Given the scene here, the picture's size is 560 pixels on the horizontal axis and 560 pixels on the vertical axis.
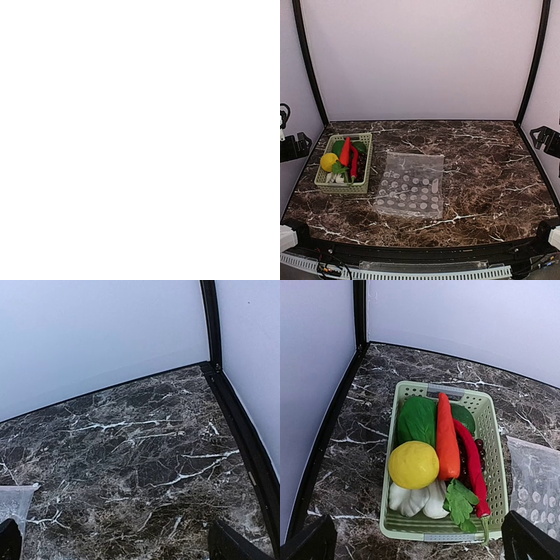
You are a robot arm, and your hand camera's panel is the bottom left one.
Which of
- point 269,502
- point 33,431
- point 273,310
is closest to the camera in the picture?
point 273,310

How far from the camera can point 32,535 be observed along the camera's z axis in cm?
38.8

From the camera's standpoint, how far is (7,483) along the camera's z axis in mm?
501

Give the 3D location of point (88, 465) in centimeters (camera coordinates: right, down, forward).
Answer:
(-11.5, 10.1, 47.9)

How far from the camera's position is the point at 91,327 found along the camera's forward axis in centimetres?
53.1

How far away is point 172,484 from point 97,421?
26.5 cm

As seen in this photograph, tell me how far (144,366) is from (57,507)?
1.450 ft

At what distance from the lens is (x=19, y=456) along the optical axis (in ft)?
1.82

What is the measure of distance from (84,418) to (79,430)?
42 millimetres

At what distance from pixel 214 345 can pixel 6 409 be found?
2.364ft

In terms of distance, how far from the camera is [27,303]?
1.491 ft

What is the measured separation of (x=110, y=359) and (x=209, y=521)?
47.9cm

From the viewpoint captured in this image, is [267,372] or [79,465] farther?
[79,465]

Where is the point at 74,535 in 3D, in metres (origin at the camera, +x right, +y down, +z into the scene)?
(-0.121, 0.223, 0.375)

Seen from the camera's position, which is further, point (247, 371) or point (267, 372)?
point (247, 371)

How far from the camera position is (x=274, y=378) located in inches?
13.27

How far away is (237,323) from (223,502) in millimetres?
364

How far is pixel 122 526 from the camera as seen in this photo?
370 mm

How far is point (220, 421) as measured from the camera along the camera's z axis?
1.529 ft

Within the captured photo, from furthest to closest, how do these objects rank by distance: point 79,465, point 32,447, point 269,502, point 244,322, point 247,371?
1. point 32,447
2. point 79,465
3. point 247,371
4. point 244,322
5. point 269,502

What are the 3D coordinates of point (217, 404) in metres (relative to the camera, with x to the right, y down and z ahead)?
(0.183, -0.038, 0.501)

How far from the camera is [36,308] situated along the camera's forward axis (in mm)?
469
